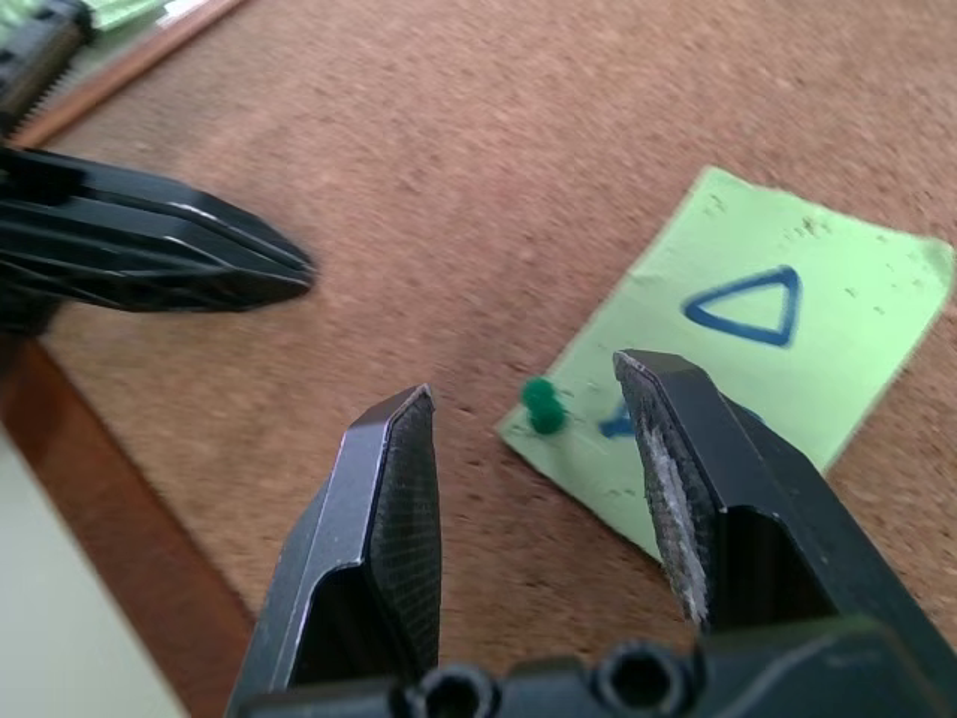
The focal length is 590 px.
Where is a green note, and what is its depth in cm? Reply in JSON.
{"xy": [802, 302], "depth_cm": 13.0}
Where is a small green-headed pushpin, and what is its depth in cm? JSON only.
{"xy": [546, 412], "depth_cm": 12.1}
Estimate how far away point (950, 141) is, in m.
0.15
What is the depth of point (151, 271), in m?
0.13
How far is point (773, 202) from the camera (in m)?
0.14
